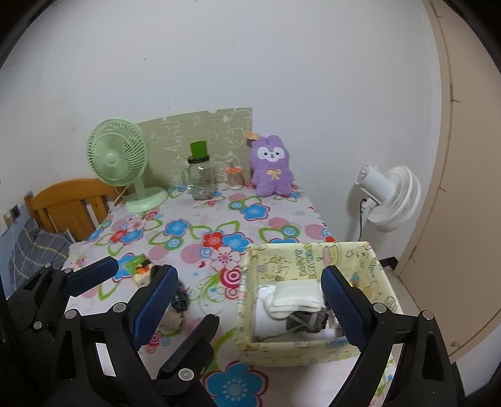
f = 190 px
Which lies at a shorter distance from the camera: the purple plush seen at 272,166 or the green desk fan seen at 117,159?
The green desk fan sits closer.
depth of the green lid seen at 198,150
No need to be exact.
It's about 55 cm away.
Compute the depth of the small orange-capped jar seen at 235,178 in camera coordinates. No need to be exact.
It's 66 cm away.
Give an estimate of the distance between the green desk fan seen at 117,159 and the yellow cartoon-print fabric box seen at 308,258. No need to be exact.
54 cm or so.
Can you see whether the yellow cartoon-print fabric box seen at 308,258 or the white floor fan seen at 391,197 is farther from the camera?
The white floor fan is the farther one.
